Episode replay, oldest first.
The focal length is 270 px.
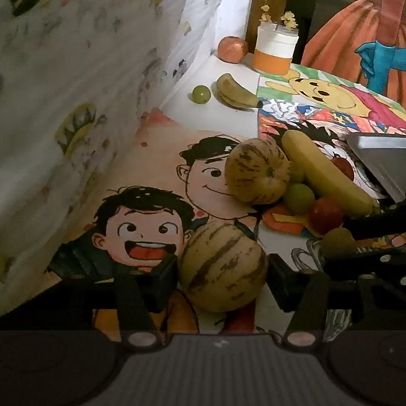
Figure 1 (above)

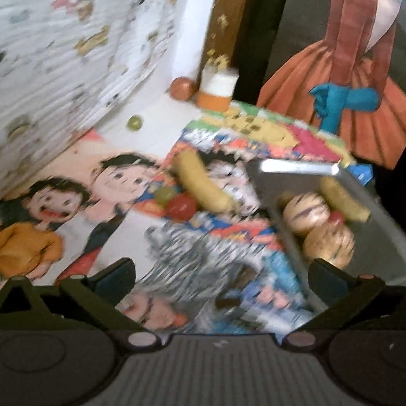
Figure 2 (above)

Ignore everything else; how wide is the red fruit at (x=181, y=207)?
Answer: Roughly 31 millimetres.
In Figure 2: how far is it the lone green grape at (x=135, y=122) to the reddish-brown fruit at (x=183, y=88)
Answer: Straight line: 220 millimetres.
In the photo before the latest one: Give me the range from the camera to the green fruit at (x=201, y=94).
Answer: Around 347 millimetres.
